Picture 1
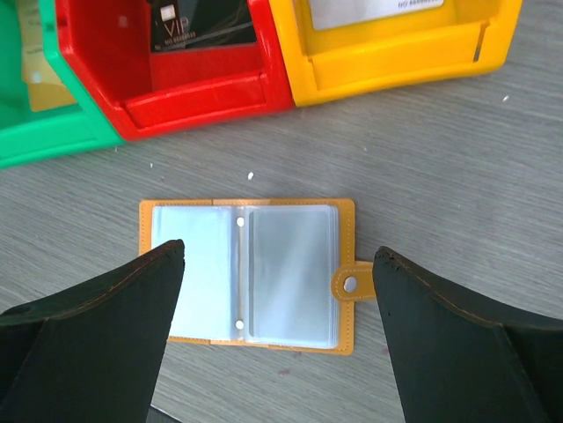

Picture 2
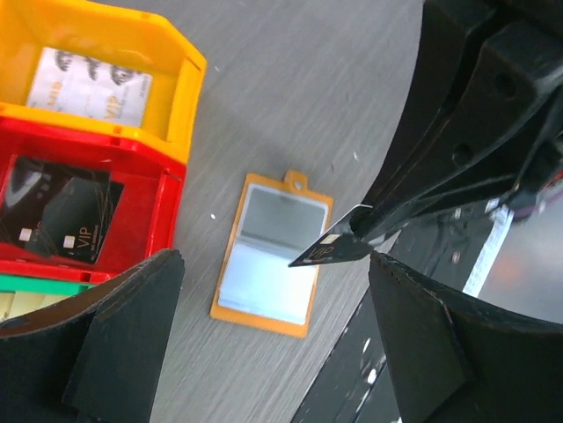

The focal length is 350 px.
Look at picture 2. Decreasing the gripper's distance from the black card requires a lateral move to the left.
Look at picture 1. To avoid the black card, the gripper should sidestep right.
